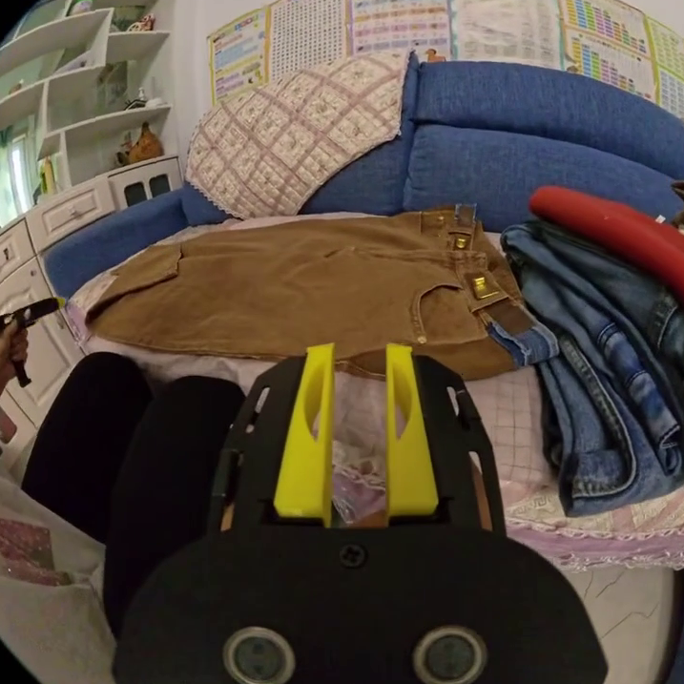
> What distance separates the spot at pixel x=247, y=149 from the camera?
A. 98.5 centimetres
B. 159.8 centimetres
B
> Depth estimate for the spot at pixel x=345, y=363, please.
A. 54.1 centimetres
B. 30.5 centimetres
A
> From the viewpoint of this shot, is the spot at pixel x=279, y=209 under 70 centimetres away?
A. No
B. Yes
A
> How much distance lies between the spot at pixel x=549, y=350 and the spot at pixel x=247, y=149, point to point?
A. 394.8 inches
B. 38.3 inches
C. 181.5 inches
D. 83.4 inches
D
